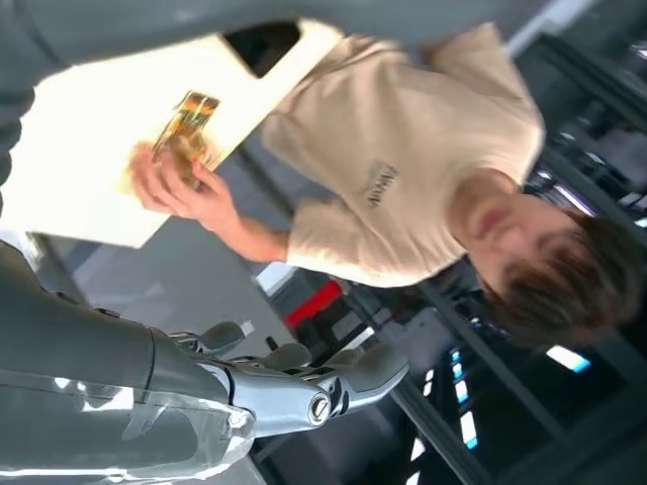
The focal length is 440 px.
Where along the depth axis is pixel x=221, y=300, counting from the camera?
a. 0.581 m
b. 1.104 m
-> b
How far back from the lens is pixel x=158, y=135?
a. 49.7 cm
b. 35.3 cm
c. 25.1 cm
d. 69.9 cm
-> a
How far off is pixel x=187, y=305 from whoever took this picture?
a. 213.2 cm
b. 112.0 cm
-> b
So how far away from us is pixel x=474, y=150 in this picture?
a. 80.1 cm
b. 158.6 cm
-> a
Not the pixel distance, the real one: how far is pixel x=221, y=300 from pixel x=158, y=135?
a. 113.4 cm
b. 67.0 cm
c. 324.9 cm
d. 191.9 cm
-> b
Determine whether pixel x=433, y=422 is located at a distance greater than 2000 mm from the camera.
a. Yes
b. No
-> a
